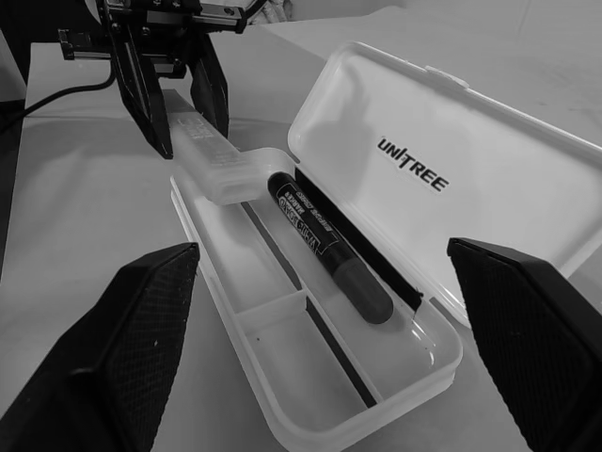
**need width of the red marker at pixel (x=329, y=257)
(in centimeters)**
1.3 cm

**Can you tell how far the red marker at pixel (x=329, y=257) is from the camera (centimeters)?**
15.2 cm

